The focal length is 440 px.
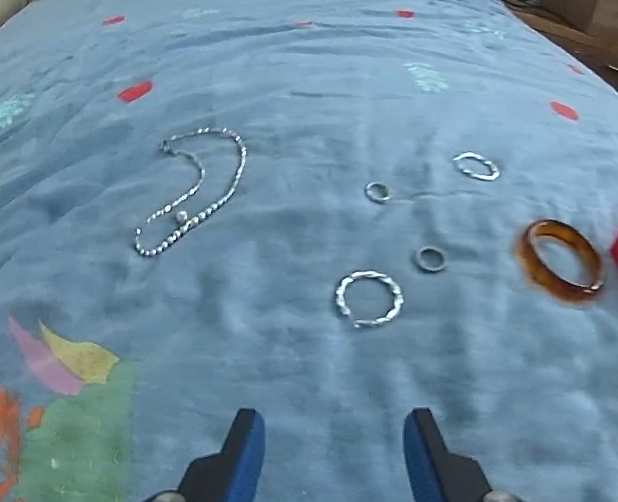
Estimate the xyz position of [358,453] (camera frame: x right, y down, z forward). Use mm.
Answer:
(25, 103, 207)

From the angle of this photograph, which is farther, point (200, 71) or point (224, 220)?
point (200, 71)

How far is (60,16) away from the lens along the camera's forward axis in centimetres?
76.8

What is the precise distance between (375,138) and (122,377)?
0.955 ft

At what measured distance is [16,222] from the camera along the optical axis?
30.2 centimetres

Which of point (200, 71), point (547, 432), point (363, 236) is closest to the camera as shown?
point (547, 432)

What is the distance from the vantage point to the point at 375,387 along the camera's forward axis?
9.13 inches

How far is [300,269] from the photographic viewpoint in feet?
0.930

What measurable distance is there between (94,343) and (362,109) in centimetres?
32.9

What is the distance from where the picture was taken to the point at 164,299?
0.261 metres

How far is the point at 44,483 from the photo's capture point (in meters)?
0.181

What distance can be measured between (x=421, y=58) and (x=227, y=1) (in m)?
0.415

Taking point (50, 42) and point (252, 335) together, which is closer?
point (252, 335)

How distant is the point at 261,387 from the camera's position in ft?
0.748

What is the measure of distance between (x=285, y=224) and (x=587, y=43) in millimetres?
1805

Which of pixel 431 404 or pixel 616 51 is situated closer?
pixel 431 404

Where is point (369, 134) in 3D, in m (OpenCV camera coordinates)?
(0.054, -0.108, 0.394)

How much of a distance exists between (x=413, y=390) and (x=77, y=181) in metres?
0.308

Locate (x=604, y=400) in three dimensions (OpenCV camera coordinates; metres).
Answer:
(0.190, 0.091, 0.223)

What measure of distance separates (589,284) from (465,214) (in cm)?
11.2

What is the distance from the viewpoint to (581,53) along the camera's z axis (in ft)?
4.701

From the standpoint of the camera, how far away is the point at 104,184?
0.332 metres

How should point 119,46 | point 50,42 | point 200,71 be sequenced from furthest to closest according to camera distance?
1. point 50,42
2. point 119,46
3. point 200,71
